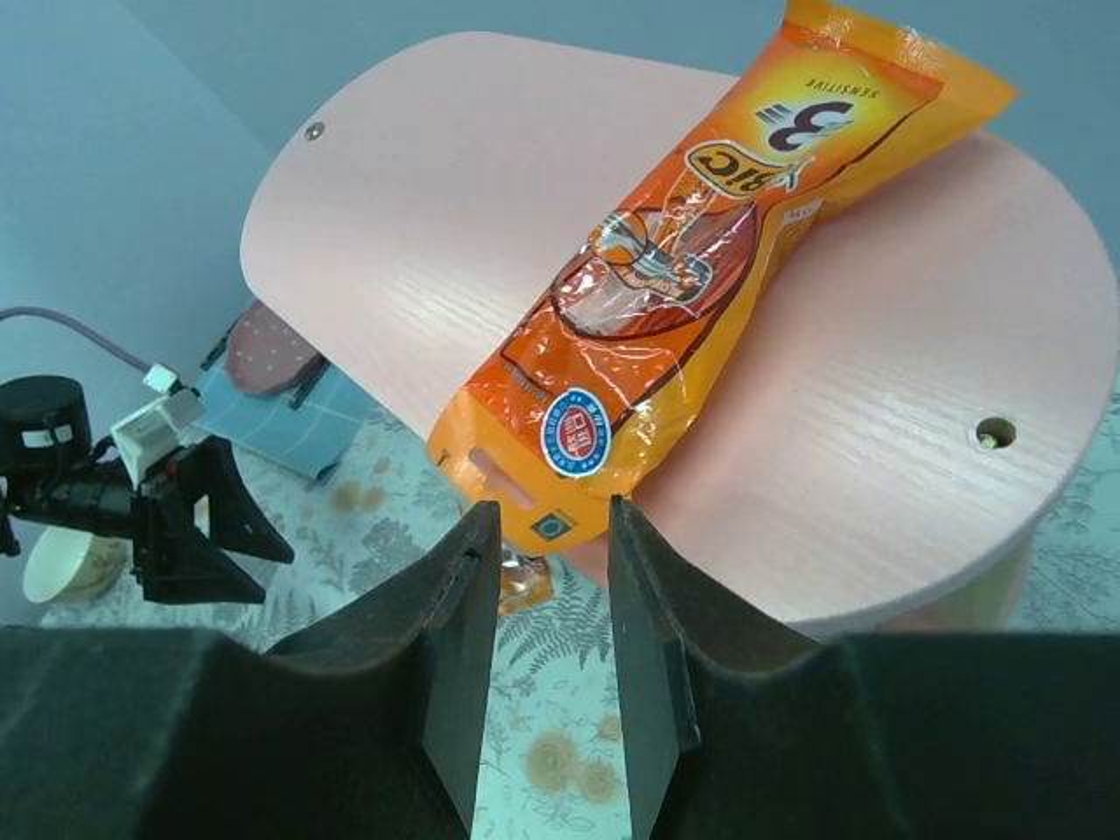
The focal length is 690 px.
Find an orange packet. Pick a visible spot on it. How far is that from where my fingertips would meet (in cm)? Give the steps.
Where the fingertips would meet: pixel (554, 516), depth ~ 14.9 cm
Orange packet: pixel (581, 403), depth ~ 19.0 cm
Forward = object depth - fingertip depth = 19.0 - 14.9 = 4.1 cm
Right of the fingertips ~ 0.7 cm
Down from the fingertips ~ -2.6 cm
Straight-line distance = sqrt(forward**2 + right**2 + down**2) = sqrt(4.1**2 + 0.7**2 + (-2.6)**2) = 4.9 cm
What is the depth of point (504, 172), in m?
0.291
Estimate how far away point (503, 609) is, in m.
0.608
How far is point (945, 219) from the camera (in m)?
0.196
